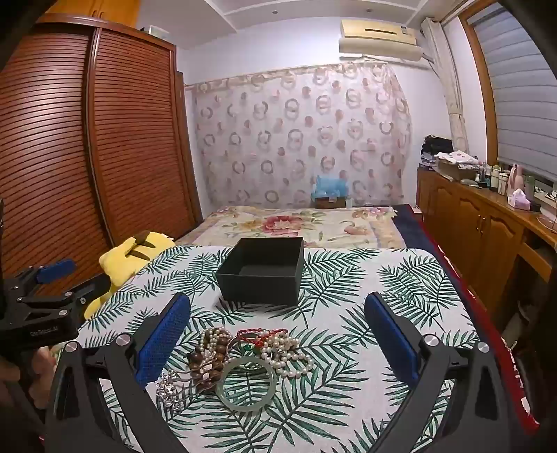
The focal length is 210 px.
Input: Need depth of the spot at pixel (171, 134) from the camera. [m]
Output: 1.199 metres
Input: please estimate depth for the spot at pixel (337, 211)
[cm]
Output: 144.6 centimetres
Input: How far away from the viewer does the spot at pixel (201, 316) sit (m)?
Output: 0.315 metres
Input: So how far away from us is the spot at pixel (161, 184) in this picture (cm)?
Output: 115.0 centimetres
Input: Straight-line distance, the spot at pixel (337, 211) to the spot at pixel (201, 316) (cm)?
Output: 128.8 centimetres
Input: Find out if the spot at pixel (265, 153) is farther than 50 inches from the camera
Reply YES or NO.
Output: YES
